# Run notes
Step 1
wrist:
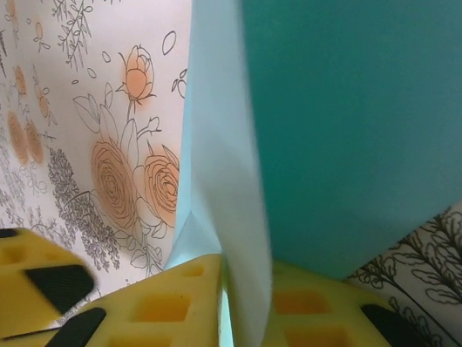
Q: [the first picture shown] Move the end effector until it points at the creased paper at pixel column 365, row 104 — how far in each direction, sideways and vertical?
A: 2.3 centimeters right, 5.2 centimeters up
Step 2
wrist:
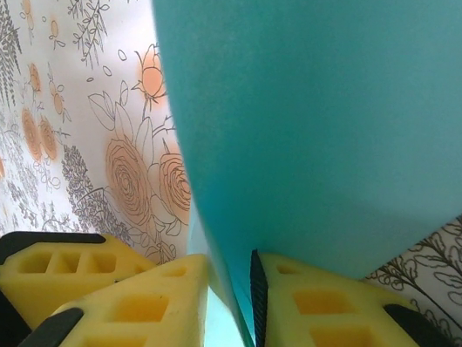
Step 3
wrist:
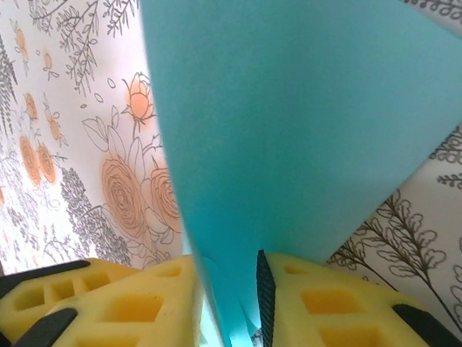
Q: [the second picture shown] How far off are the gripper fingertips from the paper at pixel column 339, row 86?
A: 5.7 centimeters
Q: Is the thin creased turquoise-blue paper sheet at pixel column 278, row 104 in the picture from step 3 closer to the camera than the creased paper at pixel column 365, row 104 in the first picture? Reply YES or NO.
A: NO
